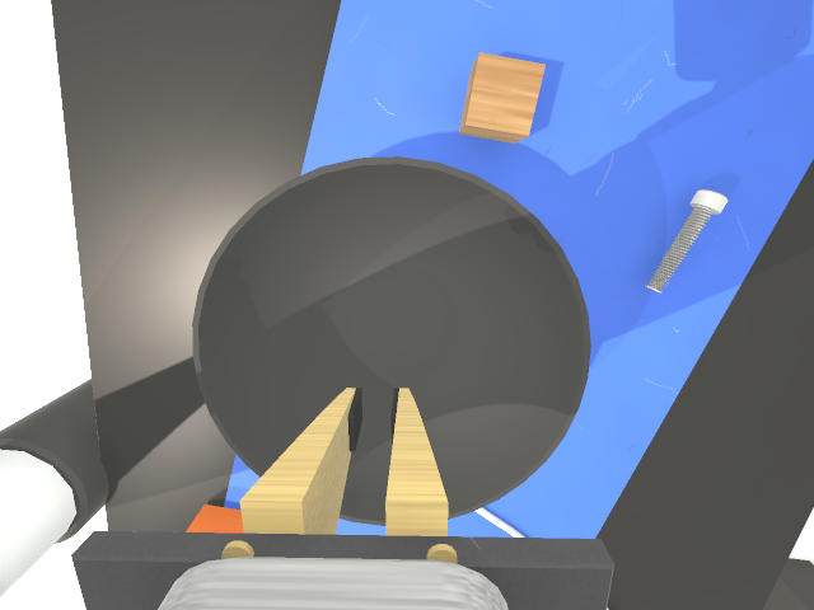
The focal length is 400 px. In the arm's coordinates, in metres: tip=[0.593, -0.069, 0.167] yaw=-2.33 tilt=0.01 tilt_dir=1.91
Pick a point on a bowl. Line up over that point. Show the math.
Bowl: pixel (392, 317)
Spot straight below the gripper: (395, 308)
Gap right in the image ≈ -0.002 m
Gap up in the image ≈ -0.006 m
Image right, in the arm's axes = (cos(yaw), sin(yaw)) = (cos(-2.33), sin(-2.33)) = (-0.688, -0.725)
Image up, in the arm's axes = (-sin(yaw), cos(yaw)) = (0.725, -0.688)
Move = gap right * image right + gap up * image up = -0.002 * (-0.688, -0.725) + (-0.006) * (0.725, -0.688) = (-0.003, 0.006) m
New position = tip + move = (0.593, -0.069) + (-0.003, 0.006) = (0.590, -0.063) m
Distance to move = sqrt((-0.003)^2 + 0.006^2) = 0.007 m
Lined up before the move (within 0.02 m)? 0.007 < 0.02, so yes
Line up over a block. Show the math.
Block: pixel (501, 98)
Spot straight below the gripper: (395, 308)
Gap right in the image ≈ 0.053 m
Gap up in the image ≈ 0.112 m
Image right, in the arm's axes = (cos(yaw), sin(yaw)) = (cos(-2.33), sin(-2.33)) = (-0.688, -0.725)
Image up, in the arm's axes = (-sin(yaw), cos(yaw)) = (0.725, -0.688)
Move = gap right * image right + gap up * image up = 0.053 * (-0.688, -0.725) + 0.112 * (0.725, -0.688) = (0.045, -0.115) m
New position = tip + move = (0.593, -0.069) + (0.045, -0.115) = (0.638, -0.184) m
Distance to move = sqrt(0.045^2 + (-0.115)^2) = 0.123 m
Lined up before the move (within 0.02 m)? 0.123 >= 0.02, so no
